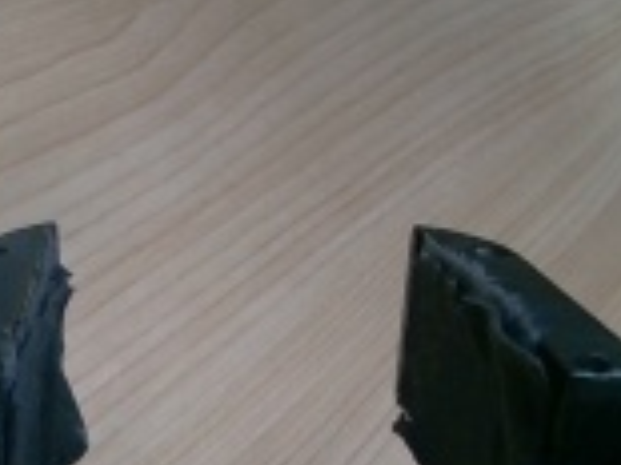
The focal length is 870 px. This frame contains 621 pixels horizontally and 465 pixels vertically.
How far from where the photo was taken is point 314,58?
0.826 feet

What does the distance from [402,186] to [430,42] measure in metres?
0.056

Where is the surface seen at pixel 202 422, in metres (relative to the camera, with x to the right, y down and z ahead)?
(-0.024, 0.042, 0.188)

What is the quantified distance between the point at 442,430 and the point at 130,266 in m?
0.110

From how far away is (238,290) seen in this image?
0.207m

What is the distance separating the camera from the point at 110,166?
0.656 ft

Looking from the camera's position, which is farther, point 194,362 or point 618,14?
point 618,14

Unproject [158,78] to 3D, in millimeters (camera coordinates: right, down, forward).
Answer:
(-39, -39, 218)

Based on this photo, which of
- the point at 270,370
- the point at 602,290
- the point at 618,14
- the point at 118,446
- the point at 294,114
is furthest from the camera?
the point at 618,14

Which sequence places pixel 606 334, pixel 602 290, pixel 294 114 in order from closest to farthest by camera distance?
pixel 606 334, pixel 294 114, pixel 602 290

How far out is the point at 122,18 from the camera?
21.9cm

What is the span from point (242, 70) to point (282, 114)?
1.6 cm

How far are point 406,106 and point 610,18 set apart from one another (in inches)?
4.73

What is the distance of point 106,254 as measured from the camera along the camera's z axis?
19.1 cm

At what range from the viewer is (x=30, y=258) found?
94 millimetres

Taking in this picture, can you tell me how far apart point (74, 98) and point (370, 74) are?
95mm

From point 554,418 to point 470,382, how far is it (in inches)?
0.58

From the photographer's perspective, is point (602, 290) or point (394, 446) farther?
point (602, 290)

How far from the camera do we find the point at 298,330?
0.697 feet

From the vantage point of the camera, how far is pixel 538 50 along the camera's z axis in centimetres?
31.3

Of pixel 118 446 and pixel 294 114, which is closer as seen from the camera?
pixel 118 446

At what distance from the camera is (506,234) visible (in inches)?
10.55

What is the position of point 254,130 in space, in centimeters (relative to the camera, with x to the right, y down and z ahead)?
(-1.5, -2.6, 22.9)
